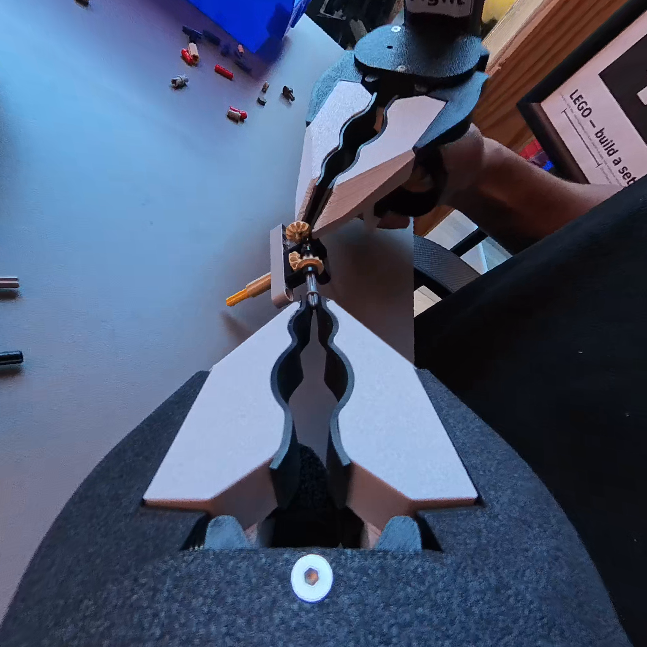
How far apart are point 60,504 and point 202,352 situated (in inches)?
3.08

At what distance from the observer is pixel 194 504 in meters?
0.061

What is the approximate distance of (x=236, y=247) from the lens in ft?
0.699

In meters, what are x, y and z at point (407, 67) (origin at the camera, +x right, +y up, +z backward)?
(0.046, 0.140, -0.198)

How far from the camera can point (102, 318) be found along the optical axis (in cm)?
14.7

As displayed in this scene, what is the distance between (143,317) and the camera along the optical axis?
0.158 m

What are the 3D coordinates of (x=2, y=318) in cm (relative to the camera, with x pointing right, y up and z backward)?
(-12.1, 0.1, -12.6)

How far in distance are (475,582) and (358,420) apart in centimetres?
3.8

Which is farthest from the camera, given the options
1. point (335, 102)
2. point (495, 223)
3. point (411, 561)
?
point (495, 223)

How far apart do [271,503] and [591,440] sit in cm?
18.2

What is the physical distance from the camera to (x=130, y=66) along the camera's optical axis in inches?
9.58

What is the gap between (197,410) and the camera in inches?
3.22

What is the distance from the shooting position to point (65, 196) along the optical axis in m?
0.166

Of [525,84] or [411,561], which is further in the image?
[525,84]

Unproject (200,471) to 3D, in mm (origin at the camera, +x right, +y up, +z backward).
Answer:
(-25, -30, -67)

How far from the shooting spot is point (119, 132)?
20.7 centimetres

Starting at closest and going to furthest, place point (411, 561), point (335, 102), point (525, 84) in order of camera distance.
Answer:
point (411, 561), point (335, 102), point (525, 84)

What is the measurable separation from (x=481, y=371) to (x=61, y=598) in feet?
0.799

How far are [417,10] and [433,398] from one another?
0.241m

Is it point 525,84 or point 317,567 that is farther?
point 525,84

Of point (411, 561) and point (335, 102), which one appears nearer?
point (411, 561)

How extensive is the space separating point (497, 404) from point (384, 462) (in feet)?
0.588

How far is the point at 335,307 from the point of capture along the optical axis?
12.9 centimetres
